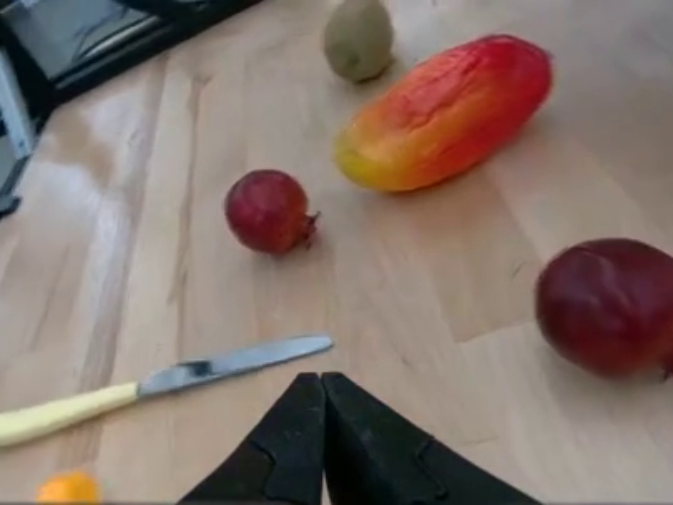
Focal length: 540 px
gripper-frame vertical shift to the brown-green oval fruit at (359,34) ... 10.0 centimetres up
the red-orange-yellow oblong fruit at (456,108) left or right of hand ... Right
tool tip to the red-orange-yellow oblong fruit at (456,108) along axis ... 19.4 centimetres
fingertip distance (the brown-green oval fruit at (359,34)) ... 35.1 centimetres
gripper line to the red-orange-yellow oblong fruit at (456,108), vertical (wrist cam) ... 5.1 centimetres up
